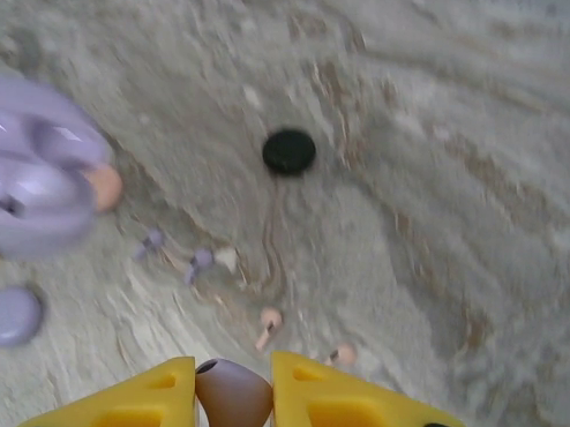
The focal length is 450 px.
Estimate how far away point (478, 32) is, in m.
0.481
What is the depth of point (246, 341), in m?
0.350
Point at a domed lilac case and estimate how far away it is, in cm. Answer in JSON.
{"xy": [2, 180], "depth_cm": 11.9}
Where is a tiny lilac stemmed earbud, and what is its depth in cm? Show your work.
Location: (154, 240)
Edges: (142, 257), (160, 230)
Apparent size = √((160 − 142)² + (257 − 230)²) = 32 px
Physical size ≈ 2.9 cm
Depth = focal length × physical size / apparent size = 450 × 2.9 / 32 = 40.8 cm
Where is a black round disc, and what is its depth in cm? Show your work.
Location: (290, 151)
Edges: (262, 152), (315, 152)
Apparent size = 315 − 262 = 53 px
Physical size ≈ 4.8 cm
Depth = focal length × physical size / apparent size = 450 × 4.8 / 53 = 40.8 cm
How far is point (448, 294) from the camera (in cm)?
35.1
